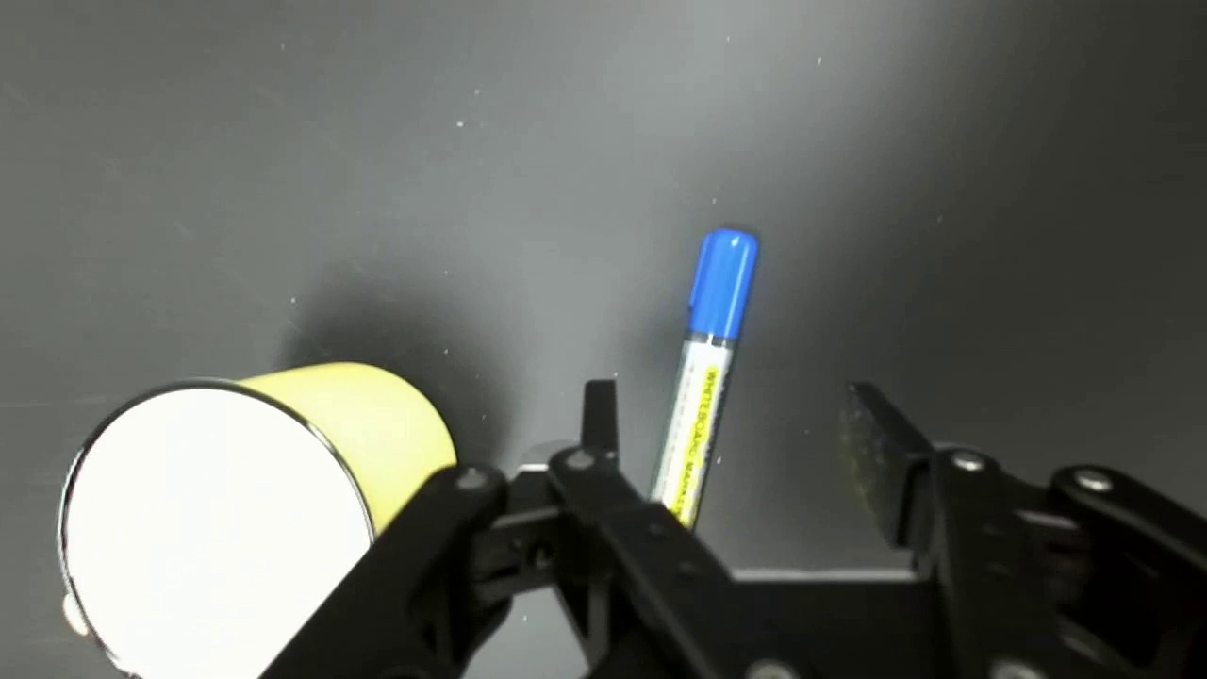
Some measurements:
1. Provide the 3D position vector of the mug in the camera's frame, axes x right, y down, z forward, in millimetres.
-98, 36, 185
